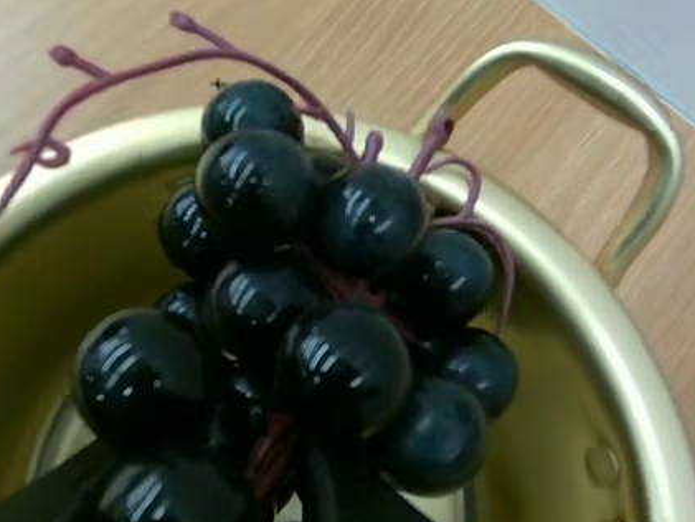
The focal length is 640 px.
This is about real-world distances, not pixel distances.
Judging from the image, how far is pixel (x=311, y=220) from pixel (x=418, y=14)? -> Best guess: 16.5 cm.
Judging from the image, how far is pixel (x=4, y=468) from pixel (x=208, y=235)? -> Best guess: 9.1 cm.
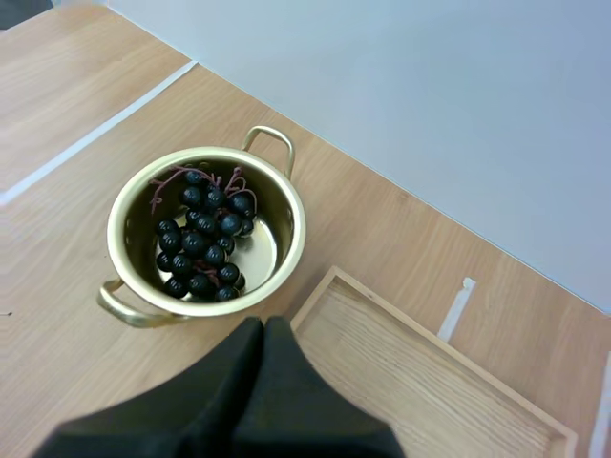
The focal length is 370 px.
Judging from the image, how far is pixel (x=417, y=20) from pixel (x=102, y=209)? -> Best guess: 35.1 cm.
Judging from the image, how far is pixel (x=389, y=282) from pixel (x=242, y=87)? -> Best guess: 31.8 cm.
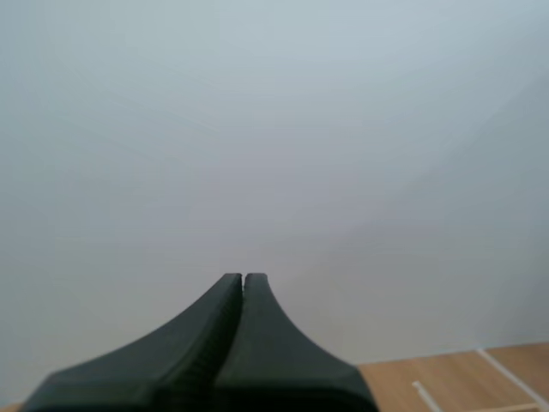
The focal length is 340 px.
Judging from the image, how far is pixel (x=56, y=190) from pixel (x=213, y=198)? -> Best guess: 21.3 cm.
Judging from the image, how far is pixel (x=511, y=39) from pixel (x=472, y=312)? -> Best guess: 46.3 cm.
